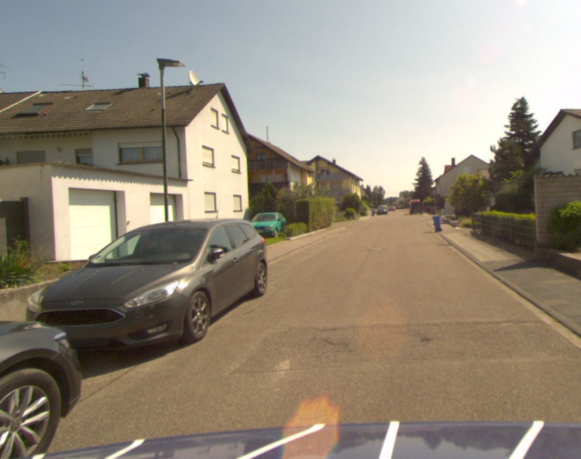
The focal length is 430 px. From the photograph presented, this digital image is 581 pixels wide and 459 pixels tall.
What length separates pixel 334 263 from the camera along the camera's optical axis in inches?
507

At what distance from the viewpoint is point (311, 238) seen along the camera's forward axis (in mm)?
23997

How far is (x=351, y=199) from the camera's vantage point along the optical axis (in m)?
53.4

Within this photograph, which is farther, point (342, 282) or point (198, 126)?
point (198, 126)

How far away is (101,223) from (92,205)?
63cm

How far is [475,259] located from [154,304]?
9.14 meters

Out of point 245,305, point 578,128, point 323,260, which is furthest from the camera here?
point 578,128

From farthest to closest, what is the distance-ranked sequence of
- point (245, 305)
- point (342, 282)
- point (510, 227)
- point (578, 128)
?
point (578, 128), point (510, 227), point (342, 282), point (245, 305)

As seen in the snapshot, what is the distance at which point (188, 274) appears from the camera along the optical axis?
233 inches

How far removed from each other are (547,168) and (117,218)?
90.7ft

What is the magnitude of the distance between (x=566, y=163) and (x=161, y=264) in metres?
28.0

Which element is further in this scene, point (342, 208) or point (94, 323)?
point (342, 208)

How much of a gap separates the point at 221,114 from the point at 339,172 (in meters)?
47.2

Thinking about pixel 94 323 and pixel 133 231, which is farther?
pixel 133 231

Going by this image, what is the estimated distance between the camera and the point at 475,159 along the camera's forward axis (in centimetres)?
7244

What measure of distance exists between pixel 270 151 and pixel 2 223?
43.3 meters

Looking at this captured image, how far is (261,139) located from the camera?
5578cm

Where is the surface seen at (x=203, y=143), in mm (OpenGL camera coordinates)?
(-4812, 5199, -27592)

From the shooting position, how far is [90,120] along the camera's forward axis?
2730cm

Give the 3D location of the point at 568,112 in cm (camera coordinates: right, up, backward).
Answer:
(1826, 772, -2429)

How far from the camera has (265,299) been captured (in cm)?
857

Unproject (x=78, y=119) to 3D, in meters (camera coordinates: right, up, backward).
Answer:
(-11.45, 6.35, -27.72)

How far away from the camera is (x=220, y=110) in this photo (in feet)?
99.1
